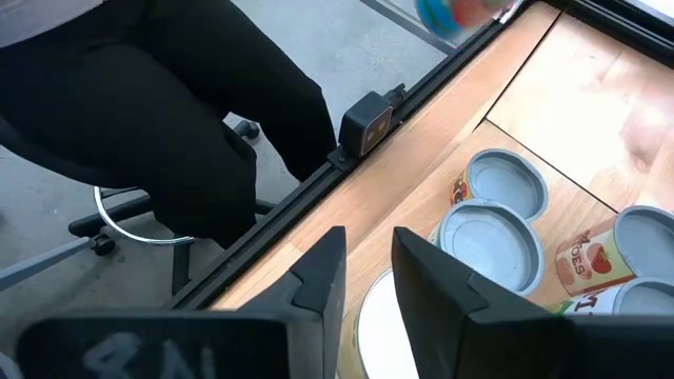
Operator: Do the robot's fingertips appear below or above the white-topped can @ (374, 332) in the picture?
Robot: In the picture, the robot's fingertips are above the white-topped can @ (374, 332).
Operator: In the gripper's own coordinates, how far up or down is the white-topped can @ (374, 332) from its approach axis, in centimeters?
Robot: The up/down move of the end effector in its own frame that lines it up with the white-topped can @ (374, 332) is 4.5 cm down.
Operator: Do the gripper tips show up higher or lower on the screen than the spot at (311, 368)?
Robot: The gripper tips are higher in the 2D image.
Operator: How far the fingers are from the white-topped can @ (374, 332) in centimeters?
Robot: The fingertips are 4.7 cm from the white-topped can @ (374, 332).
